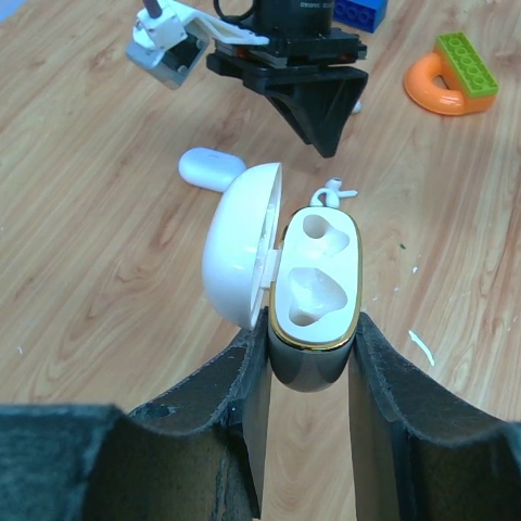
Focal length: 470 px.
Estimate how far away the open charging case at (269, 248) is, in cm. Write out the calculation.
Real size ~ 4.6 cm
Edges: (222, 196), (352, 339)
Size in pixels = sqrt((352 - 222)**2 + (339 - 196)**2) = 193 px
Distance from the camera = focal length * real size / size in pixels = 470 * 4.6 / 193 = 11.2 cm
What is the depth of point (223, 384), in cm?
8.8
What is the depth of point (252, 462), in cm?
9.1
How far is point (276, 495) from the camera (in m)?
0.332
